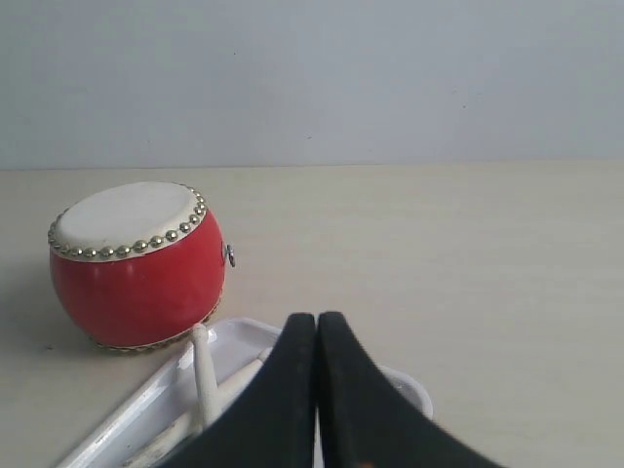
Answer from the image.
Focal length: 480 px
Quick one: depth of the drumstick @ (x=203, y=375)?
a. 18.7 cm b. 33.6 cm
b. 33.6 cm
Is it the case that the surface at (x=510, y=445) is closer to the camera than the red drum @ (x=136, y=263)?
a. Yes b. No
a. Yes
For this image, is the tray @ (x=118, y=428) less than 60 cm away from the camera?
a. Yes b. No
a. Yes
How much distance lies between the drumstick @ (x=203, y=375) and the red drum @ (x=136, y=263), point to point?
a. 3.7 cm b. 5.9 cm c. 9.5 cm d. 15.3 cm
c. 9.5 cm
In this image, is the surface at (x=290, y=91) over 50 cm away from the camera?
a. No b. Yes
b. Yes
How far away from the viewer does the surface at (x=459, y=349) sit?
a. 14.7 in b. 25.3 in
a. 14.7 in
